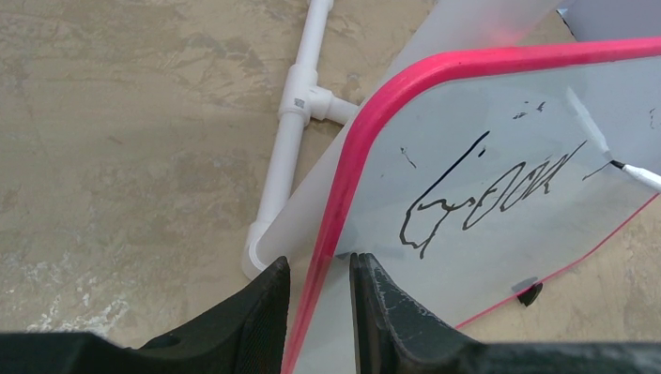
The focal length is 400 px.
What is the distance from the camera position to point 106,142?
0.36 meters

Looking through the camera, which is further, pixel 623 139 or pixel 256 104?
pixel 256 104

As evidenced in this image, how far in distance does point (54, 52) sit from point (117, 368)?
443 mm

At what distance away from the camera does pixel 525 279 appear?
368 mm

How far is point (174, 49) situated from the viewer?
0.43 metres

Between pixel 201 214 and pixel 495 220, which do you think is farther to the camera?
pixel 201 214

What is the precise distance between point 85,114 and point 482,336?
43.8 cm

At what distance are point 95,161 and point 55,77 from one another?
3.66 inches

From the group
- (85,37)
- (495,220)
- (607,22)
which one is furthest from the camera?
(607,22)

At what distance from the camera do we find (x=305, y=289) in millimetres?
157

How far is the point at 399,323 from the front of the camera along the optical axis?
8.4 cm

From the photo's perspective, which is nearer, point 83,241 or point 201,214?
point 83,241

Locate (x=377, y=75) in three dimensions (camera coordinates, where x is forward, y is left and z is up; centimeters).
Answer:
(52.5, -6.2, 14.5)

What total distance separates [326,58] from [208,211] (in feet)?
0.82

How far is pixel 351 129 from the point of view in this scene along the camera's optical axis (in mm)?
104

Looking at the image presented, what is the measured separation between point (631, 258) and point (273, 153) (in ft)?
1.72

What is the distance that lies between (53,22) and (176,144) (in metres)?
0.17

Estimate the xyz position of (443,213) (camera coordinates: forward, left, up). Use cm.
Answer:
(16.0, -4.5, -1.1)

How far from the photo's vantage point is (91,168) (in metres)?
0.35

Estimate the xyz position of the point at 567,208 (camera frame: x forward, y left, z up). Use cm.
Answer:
(25.2, -15.3, -1.4)

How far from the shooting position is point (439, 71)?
3.82 inches

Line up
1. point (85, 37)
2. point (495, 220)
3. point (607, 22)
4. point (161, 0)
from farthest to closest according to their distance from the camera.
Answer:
1. point (607, 22)
2. point (161, 0)
3. point (85, 37)
4. point (495, 220)

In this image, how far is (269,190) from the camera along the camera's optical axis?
0.38m
